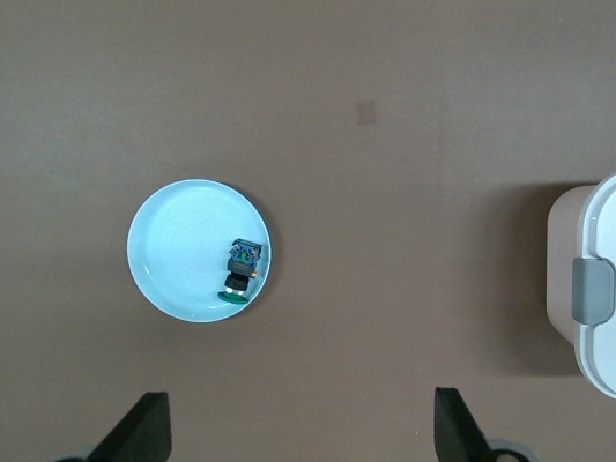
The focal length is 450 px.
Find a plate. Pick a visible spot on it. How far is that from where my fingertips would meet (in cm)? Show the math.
Where the fingertips would meet: at (304, 397), depth ~ 16.4 cm
Plate: at (184, 231), depth ~ 58.2 cm
Forward = object depth - fingertip depth = 58.2 - 16.4 = 41.8 cm
Right of the fingertips ~ -18.3 cm
Down from the fingertips ~ -5.8 cm
Distance = sqrt(forward**2 + right**2 + down**2) = sqrt(41.8**2 + (-18.3)**2 + (-5.8)**2) = 46.0 cm
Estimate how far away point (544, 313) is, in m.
0.588
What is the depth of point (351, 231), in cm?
58.1
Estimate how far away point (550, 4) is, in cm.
54.5
